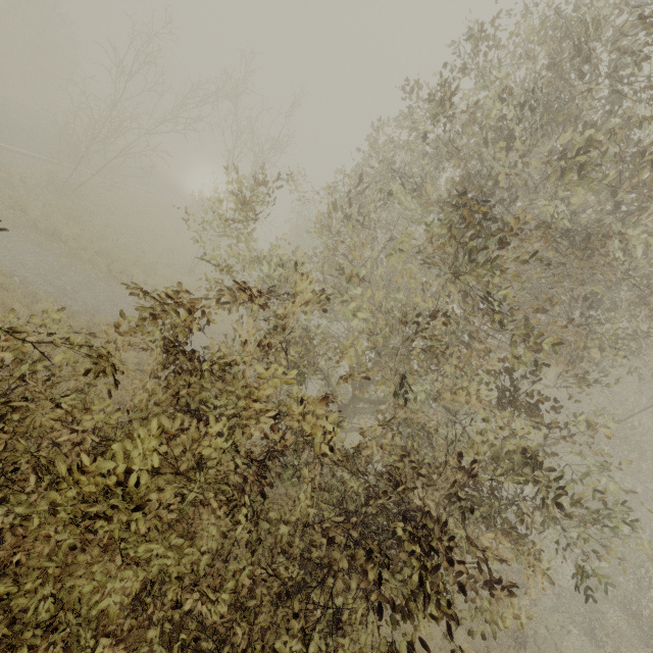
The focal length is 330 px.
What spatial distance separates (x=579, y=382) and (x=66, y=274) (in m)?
15.1

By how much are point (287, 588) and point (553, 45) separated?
28.0ft

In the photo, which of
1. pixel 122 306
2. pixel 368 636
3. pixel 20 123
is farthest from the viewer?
pixel 20 123

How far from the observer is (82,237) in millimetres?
13555

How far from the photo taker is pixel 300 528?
5191 millimetres

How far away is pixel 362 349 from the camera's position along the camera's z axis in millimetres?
4422

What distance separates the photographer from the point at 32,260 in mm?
10969

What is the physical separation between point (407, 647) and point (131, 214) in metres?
23.1

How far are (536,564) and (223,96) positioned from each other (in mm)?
21698

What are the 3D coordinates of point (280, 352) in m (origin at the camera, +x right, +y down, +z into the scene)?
(-0.69, 0.39, 4.86)

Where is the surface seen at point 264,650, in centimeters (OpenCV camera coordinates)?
(-72, 376, 379)

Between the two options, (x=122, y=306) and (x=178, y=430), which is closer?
(x=178, y=430)

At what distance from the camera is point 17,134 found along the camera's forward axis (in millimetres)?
17172

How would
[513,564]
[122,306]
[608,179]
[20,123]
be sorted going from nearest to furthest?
1. [608,179]
2. [122,306]
3. [513,564]
4. [20,123]

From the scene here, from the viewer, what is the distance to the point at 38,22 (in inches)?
1009

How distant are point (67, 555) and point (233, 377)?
2.03m

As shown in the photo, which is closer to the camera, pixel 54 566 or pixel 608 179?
pixel 54 566

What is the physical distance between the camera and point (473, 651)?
3.54m

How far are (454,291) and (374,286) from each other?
489cm

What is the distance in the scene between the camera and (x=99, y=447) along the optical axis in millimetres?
4012

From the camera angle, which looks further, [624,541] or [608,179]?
[624,541]

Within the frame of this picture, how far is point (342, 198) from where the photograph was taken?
8719 millimetres

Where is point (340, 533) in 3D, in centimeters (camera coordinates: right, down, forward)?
(14, 215, 340)
